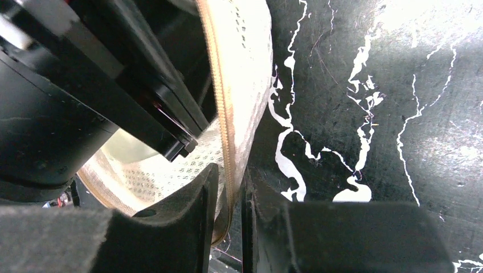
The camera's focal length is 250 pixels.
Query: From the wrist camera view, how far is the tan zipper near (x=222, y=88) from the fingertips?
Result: 6.5 centimetres.
